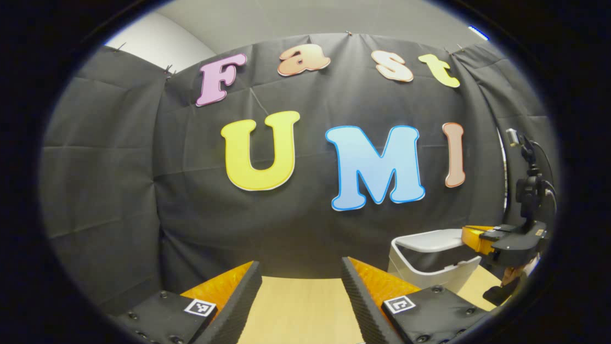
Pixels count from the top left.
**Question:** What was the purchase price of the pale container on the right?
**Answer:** The purchase price of the container cannot be determined from the photo.

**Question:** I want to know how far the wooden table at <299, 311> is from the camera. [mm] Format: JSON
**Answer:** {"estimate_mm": 427}

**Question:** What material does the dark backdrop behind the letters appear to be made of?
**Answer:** The dark backdrop appears to be made of fabric.

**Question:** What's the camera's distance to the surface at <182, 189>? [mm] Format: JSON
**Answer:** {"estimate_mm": 706}

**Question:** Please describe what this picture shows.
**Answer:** The picture shows a wide-angle view past two gripper fingers toward a light wooden surface, with a pale bin on the right and colorful letters reading "Fast UMI" on a black backdrop.

